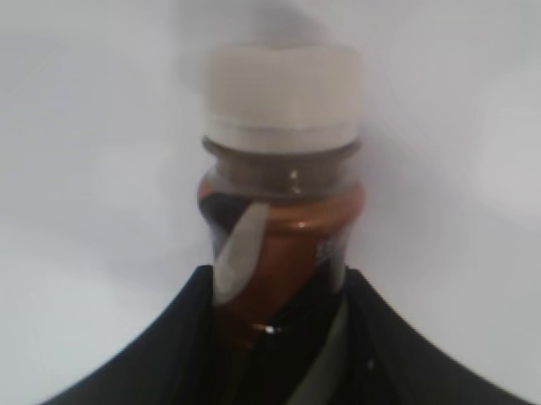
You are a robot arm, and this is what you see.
The spot at (525,99) or the spot at (226,295), farther from camera?
A: the spot at (226,295) B: the spot at (525,99)
B

Please give distance of the spot at (10,315) from the spot at (265,286).
A: 0.107 metres B: 0.062 metres
A

Between the spot at (158,369) and the spot at (478,68), what's the distance?
A: 0.099 metres B: 0.217 metres
A

Work out which of the spot at (158,369) and the spot at (10,315) is closer to the camera.
A: the spot at (158,369) B: the spot at (10,315)
A

The spot at (265,286): less than 0.1 metres from camera?
A: No B: Yes
B

How much distance separates the camera from the spot at (478,68)?
A: 0.054 metres B: 0.038 metres C: 0.105 metres D: 0.075 metres
C

Camera-to-spot at (106,175) range?
A: 0.118 metres B: 0.283 metres C: 0.182 metres
A

